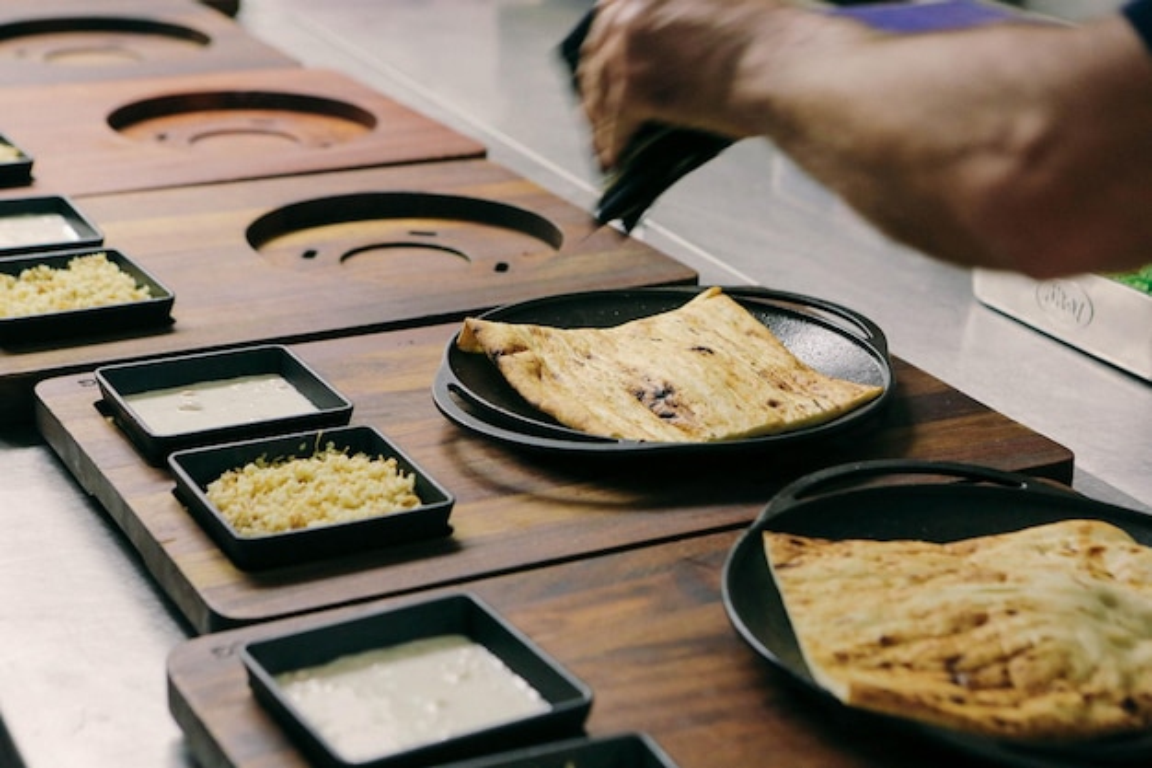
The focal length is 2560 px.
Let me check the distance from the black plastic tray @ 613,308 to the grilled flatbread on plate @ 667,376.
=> 0.13m
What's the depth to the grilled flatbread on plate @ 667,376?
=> 1.26m
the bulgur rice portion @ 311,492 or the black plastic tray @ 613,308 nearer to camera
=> the bulgur rice portion
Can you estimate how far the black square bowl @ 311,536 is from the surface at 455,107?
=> 0.94m
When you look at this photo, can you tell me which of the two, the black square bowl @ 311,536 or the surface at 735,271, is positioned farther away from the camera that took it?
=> the surface at 735,271
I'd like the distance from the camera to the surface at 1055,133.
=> 0.96m
